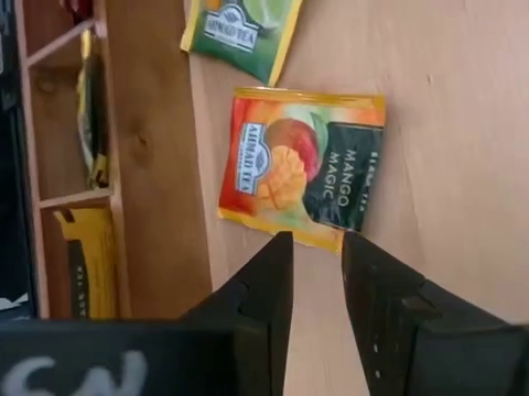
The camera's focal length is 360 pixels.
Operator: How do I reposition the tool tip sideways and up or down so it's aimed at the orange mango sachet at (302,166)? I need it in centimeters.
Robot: left by 0.2 centimeters, then up by 1.4 centimeters
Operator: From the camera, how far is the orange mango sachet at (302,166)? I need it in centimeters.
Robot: ~15.4 centimeters
